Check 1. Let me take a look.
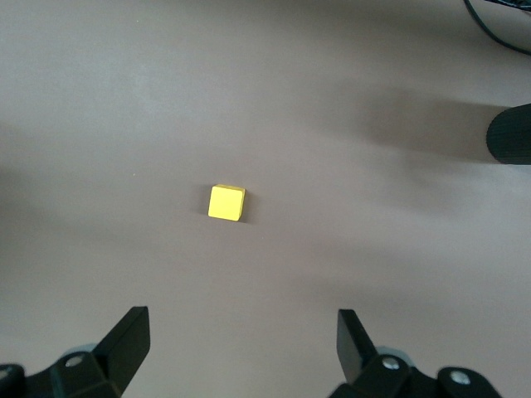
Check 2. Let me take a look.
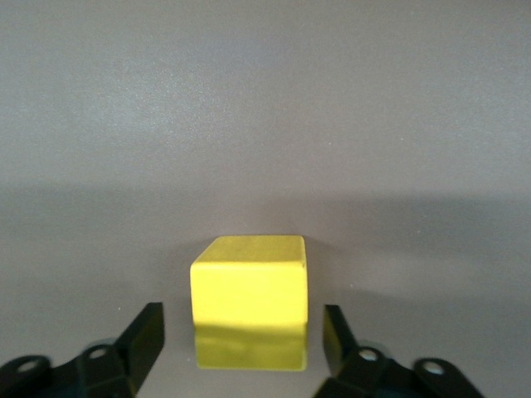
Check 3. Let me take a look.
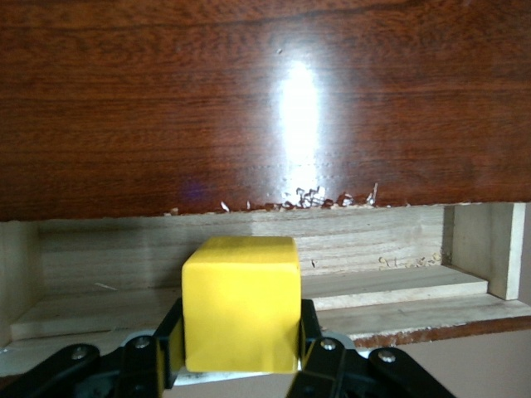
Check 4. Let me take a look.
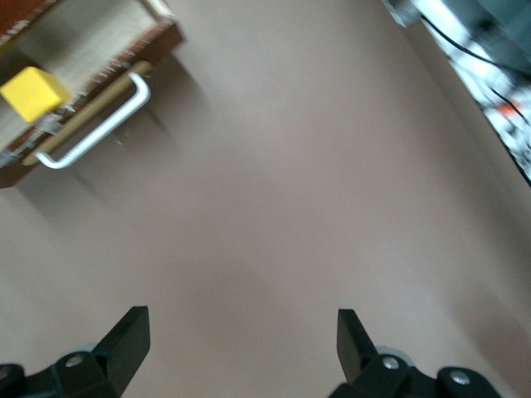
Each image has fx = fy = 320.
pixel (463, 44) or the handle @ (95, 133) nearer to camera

handle @ (95, 133)

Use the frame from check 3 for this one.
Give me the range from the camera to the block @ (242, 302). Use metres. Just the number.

0.133

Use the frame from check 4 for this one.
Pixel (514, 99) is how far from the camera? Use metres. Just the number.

0.531

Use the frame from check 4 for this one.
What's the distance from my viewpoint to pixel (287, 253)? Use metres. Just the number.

0.604

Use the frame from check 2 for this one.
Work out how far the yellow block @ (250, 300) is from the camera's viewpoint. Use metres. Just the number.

0.136

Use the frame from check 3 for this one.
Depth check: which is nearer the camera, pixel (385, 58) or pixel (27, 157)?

pixel (27, 157)

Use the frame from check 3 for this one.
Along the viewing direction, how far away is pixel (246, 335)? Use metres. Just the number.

0.134

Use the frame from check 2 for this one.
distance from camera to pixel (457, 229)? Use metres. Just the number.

0.173

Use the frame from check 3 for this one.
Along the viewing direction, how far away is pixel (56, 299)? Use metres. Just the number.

0.204

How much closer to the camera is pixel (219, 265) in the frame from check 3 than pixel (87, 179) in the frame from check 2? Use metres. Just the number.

0.053

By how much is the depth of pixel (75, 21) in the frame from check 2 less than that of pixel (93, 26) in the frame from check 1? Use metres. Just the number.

0.354

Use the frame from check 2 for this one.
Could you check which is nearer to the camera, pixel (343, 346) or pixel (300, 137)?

pixel (343, 346)

